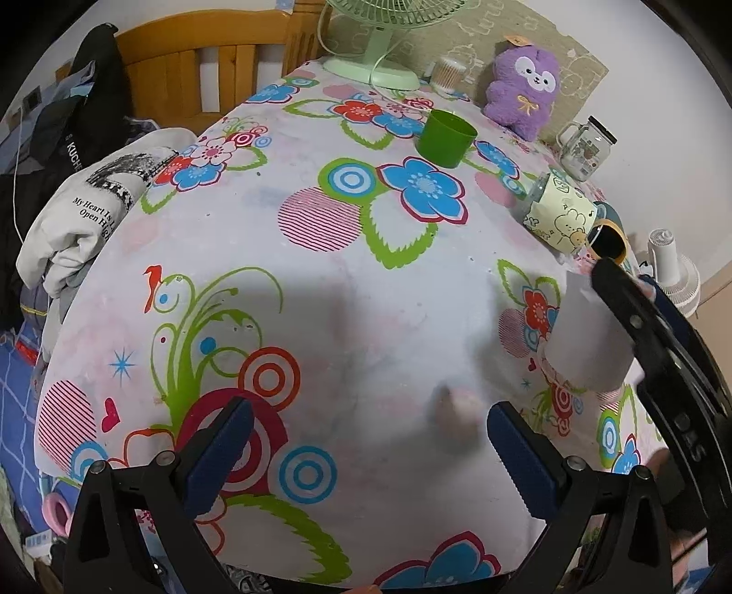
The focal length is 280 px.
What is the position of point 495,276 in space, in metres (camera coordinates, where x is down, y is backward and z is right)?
(-0.032, -0.197, 0.096)

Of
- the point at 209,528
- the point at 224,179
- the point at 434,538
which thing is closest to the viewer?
the point at 209,528

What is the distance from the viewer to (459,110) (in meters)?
0.36

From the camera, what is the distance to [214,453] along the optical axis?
7.4 centimetres

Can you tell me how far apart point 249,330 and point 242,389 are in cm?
3.1

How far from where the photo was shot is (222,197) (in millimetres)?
165

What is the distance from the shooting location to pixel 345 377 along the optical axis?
0.14 metres

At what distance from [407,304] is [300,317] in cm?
6.3

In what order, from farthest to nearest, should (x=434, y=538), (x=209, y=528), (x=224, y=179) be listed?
(x=224, y=179) > (x=434, y=538) > (x=209, y=528)

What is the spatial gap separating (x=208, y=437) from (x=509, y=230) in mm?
270

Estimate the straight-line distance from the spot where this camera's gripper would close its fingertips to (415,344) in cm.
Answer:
4.2

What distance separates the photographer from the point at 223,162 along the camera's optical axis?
0.18 metres

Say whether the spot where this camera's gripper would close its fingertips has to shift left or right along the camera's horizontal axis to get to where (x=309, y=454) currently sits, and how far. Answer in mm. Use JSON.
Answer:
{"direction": "left", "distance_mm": 27}

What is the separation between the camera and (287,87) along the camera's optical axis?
0.27 metres

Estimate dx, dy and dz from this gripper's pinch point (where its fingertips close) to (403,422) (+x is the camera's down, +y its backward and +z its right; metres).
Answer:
(0.018, -0.005, 0.018)

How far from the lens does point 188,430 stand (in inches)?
4.18

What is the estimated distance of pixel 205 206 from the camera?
159 mm

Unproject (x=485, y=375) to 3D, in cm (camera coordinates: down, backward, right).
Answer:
(3.4, -15.9, 7.2)

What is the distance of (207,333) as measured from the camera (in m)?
0.13

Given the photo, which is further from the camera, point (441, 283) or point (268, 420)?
point (441, 283)

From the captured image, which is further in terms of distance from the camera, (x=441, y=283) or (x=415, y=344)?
(x=441, y=283)

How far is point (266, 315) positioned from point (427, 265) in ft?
0.35

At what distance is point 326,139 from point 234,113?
11.9 centimetres

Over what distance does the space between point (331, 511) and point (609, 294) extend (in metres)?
0.17

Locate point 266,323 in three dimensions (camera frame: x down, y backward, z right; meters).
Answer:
(0.002, -0.139, -0.052)

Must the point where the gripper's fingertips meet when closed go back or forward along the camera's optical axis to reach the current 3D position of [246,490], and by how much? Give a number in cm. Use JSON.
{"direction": "back", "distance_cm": 2.8}

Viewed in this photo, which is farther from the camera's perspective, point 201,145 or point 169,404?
point 201,145
